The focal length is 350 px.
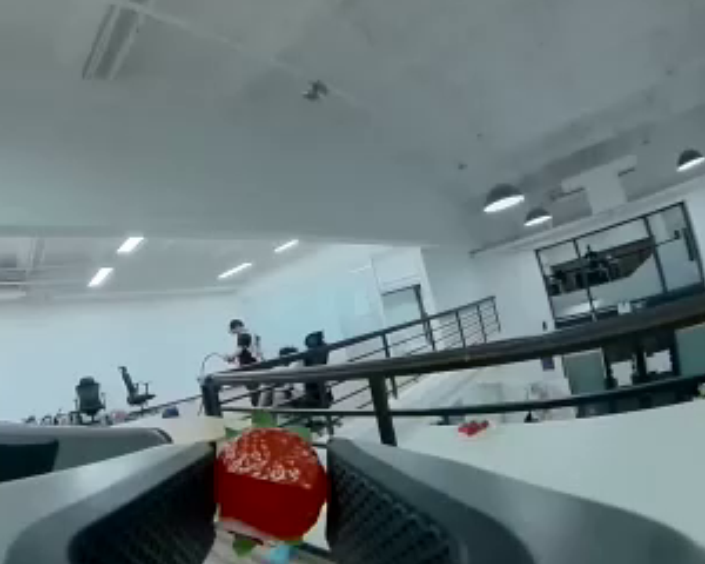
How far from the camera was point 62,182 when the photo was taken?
1.797m

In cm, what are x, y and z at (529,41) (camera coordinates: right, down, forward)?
(212.3, -266.5, 346.6)

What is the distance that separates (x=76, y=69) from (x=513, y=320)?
8.643 meters

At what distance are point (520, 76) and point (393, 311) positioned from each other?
13.704ft

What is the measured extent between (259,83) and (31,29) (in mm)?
2016

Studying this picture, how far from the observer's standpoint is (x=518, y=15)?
10.098 feet

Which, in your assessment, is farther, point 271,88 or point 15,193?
point 271,88

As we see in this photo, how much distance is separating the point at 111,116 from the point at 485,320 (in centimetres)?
754.8

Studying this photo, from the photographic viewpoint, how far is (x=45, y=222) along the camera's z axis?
66.47 inches

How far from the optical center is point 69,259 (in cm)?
542.7

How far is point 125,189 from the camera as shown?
2164 mm

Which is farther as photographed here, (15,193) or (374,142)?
(374,142)

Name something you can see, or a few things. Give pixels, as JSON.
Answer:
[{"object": "red strawberry", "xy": [271, 485]}]

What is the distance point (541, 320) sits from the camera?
306.57 inches

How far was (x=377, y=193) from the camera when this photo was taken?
187.92 inches

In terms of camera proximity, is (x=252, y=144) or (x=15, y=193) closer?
(x=15, y=193)

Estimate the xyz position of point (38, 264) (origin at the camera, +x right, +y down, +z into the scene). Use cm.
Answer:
(-598.8, -30.6, 514.4)

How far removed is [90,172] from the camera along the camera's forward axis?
196.3 cm
